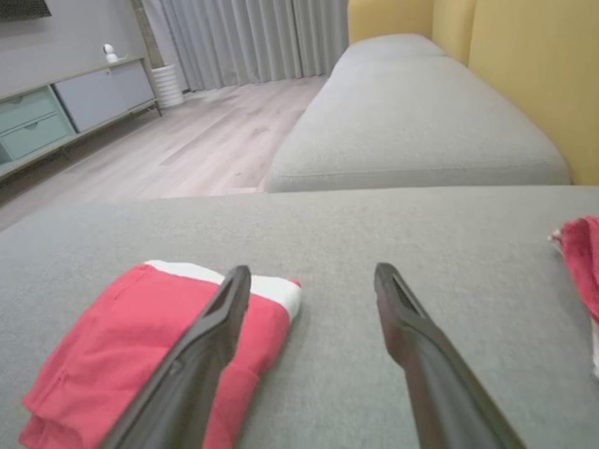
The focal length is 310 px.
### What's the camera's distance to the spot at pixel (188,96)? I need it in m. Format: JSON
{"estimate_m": 3.74}

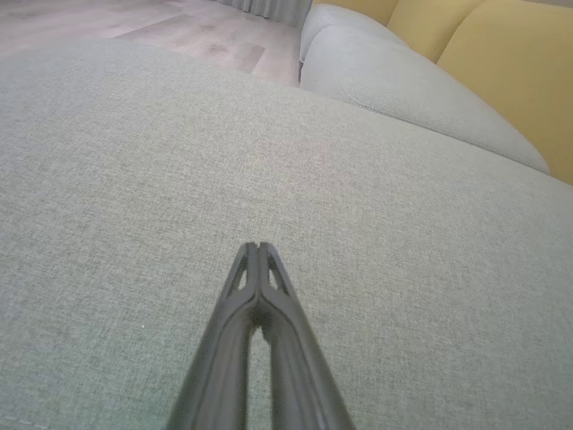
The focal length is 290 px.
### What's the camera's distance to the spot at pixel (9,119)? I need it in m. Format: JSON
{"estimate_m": 0.19}

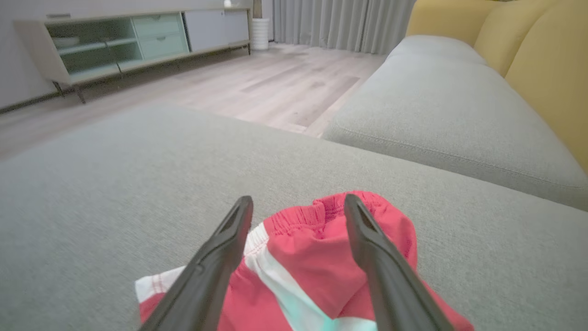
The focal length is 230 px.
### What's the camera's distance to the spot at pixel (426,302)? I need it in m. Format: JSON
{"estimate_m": 0.06}

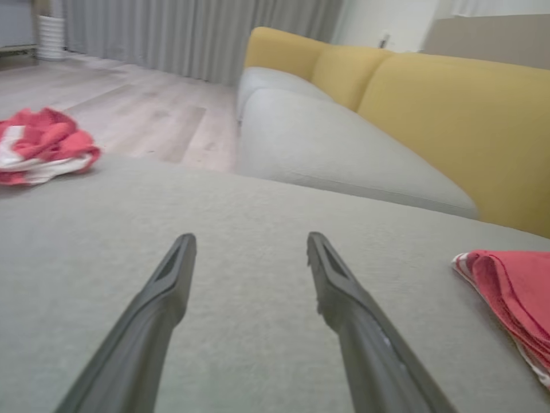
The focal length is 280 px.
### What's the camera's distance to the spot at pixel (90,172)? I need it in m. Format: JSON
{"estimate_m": 0.32}

